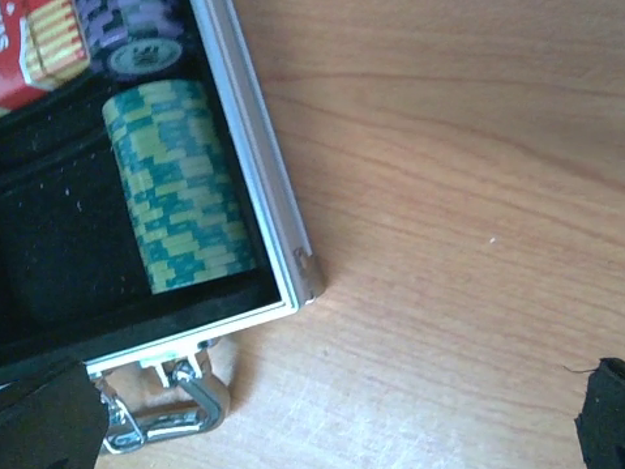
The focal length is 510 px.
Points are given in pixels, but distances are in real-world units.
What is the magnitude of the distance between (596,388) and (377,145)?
0.395ft

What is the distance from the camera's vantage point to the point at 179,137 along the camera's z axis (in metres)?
0.170

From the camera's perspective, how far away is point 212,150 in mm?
176

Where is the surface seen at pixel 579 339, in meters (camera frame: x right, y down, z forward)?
(0.090, 0.035, 0.170)

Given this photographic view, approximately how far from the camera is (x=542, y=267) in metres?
0.172

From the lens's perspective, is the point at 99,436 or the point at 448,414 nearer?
the point at 99,436

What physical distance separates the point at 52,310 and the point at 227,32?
14.9 cm

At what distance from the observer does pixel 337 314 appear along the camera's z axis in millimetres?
199

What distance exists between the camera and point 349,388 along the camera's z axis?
0.200 metres

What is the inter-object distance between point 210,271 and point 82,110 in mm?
111

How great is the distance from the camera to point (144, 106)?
6.67 inches

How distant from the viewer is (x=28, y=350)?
213 millimetres

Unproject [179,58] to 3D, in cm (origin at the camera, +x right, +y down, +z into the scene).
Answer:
(-5.2, -6.9, 19.7)

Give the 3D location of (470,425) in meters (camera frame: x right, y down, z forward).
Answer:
(0.057, 0.068, 0.185)

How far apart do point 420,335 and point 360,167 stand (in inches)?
2.58

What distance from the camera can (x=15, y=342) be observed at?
23.0 cm

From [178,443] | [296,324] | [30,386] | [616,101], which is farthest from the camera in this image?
[178,443]

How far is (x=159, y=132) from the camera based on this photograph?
0.556 ft

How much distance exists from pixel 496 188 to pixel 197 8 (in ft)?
0.396

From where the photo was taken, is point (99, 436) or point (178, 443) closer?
point (99, 436)

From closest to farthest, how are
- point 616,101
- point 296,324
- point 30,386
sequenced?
point 30,386, point 616,101, point 296,324

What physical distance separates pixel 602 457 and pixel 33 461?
0.296ft

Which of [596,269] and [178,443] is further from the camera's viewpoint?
[178,443]
